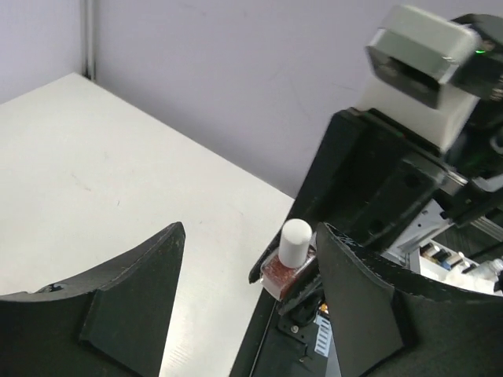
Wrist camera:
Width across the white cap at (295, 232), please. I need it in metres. 0.015 meters
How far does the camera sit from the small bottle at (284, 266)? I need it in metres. 0.184 meters
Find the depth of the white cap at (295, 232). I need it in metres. 0.164 meters
